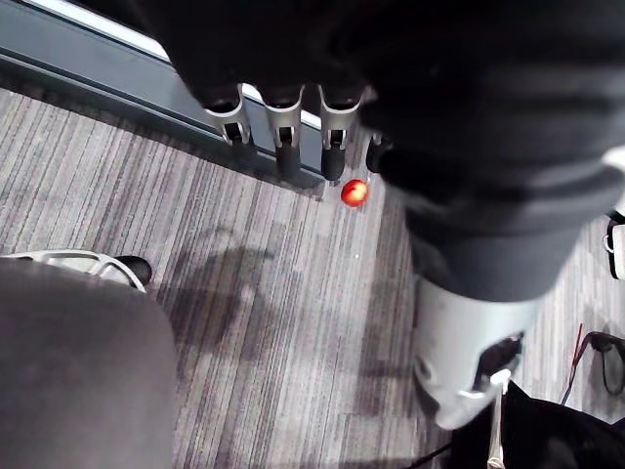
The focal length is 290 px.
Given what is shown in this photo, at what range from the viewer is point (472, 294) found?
0.242 ft

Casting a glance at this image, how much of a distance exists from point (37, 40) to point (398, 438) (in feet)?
3.005

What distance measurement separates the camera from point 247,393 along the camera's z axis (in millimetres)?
549

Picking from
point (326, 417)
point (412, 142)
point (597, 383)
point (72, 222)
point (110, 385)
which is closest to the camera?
point (412, 142)

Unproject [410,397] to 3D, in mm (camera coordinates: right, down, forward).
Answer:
(203, 349, 672)

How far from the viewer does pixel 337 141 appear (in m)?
0.160

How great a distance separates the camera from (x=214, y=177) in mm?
568

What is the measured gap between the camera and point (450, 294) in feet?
0.251

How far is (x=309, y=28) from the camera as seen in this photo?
6.5 cm

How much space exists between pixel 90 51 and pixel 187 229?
28.1 centimetres

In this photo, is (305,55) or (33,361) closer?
(305,55)

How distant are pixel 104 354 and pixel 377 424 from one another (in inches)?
25.46

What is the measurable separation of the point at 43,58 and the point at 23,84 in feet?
0.523

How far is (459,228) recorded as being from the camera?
65mm

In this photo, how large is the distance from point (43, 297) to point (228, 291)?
16.74 inches

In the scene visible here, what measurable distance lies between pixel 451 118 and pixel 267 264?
0.552 m

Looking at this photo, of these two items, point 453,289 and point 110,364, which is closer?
point 453,289

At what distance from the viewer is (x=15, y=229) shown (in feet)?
1.479

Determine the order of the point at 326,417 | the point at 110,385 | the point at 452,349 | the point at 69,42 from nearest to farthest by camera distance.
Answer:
1. the point at 452,349
2. the point at 110,385
3. the point at 69,42
4. the point at 326,417

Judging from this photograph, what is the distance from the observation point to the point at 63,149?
487 millimetres

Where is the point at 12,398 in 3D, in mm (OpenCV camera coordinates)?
(-93, 47, 87)

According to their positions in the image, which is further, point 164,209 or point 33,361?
point 164,209

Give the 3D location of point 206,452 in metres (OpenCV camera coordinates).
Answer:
(-0.201, 0.368, 0.519)
